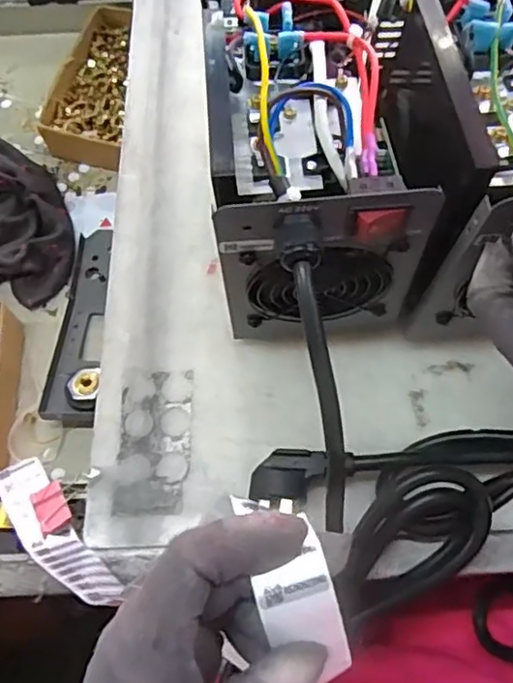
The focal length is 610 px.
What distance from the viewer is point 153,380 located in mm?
432

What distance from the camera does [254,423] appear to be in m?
0.416

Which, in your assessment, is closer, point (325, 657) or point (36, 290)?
point (325, 657)

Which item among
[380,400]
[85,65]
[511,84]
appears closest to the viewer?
[511,84]

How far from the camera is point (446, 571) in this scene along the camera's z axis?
0.343m

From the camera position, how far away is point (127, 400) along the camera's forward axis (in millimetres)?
426

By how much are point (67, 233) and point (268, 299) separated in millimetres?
275

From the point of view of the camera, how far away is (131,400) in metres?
0.426

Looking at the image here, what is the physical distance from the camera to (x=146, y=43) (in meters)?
0.566

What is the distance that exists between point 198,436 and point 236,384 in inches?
1.72

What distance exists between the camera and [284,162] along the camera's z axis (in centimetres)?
33.7

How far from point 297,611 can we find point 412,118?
1.102 ft

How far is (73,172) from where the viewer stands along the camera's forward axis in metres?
0.605

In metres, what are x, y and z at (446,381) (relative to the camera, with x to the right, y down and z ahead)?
(0.132, 0.027, 0.422)

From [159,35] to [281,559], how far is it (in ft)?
1.661

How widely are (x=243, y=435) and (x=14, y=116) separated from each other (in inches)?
17.62

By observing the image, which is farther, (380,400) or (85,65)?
(85,65)

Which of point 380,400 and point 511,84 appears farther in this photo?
point 380,400

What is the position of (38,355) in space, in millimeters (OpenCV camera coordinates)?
(-187, 11, 535)

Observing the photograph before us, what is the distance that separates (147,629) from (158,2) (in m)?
0.568

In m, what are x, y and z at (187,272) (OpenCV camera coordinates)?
(-0.053, -0.054, 0.465)

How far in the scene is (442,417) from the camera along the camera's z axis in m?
0.411

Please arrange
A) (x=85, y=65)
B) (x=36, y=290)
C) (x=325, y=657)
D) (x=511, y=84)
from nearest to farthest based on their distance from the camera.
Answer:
1. (x=325, y=657)
2. (x=511, y=84)
3. (x=36, y=290)
4. (x=85, y=65)
